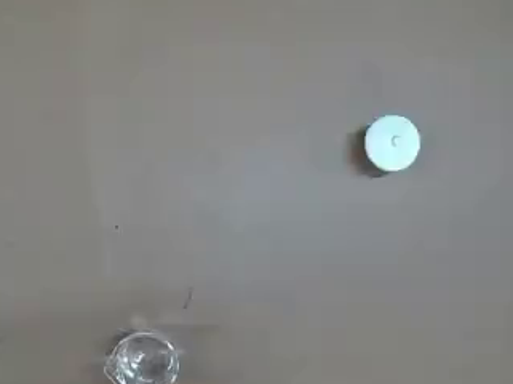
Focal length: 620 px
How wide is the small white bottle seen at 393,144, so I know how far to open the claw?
5.4 cm or so.

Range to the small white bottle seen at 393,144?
Somewhere near 57.7 cm.

